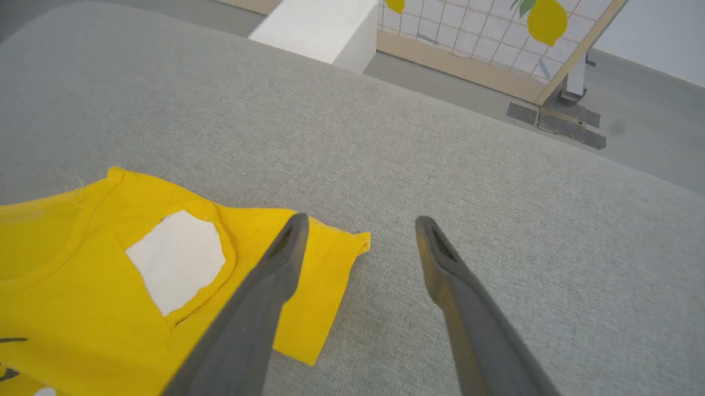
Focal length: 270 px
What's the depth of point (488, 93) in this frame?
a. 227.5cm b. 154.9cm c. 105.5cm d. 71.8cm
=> d. 71.8cm
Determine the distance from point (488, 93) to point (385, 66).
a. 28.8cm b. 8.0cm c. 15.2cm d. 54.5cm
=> a. 28.8cm
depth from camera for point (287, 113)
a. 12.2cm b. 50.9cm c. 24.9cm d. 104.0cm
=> c. 24.9cm
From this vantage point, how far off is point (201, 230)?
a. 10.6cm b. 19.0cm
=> b. 19.0cm
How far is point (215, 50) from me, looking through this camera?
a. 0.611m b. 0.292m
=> b. 0.292m
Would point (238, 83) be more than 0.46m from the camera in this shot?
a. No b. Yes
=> a. No
